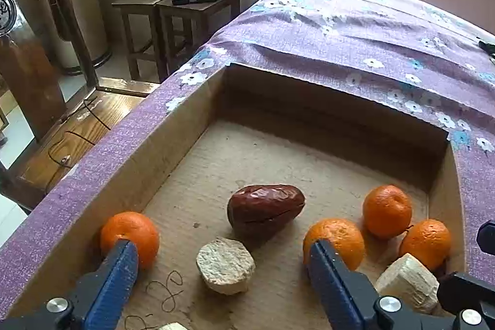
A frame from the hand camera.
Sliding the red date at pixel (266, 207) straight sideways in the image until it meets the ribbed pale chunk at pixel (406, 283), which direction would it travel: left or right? Right
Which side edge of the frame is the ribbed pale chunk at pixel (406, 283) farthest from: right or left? Left
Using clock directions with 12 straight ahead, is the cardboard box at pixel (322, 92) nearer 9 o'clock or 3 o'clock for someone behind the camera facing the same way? 3 o'clock
